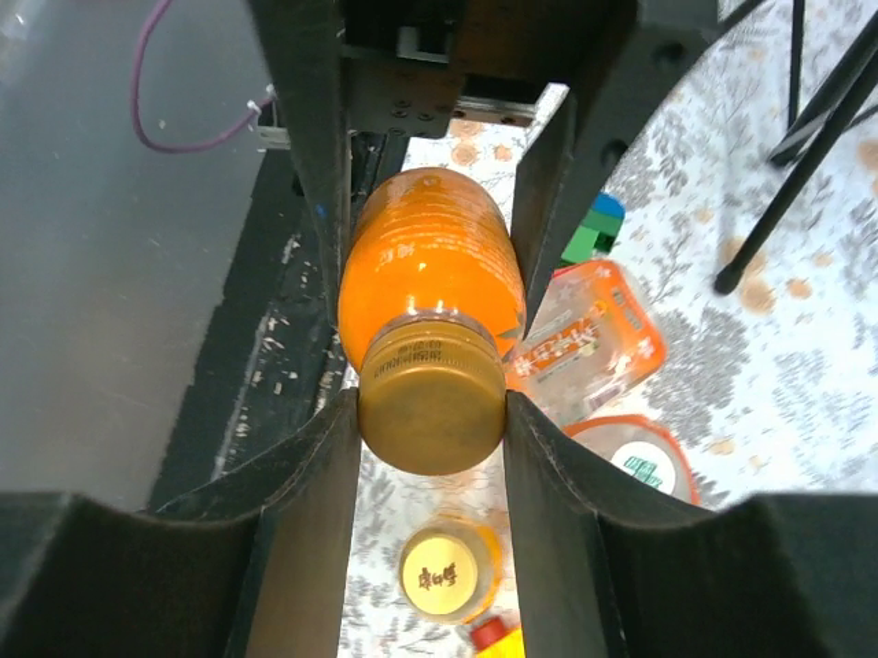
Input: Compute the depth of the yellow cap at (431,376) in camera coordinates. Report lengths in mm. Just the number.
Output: 130
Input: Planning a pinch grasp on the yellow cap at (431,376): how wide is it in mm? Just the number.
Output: 36
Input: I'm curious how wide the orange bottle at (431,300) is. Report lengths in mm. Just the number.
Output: 57
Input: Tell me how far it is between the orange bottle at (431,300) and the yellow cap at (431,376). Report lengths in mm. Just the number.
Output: 28
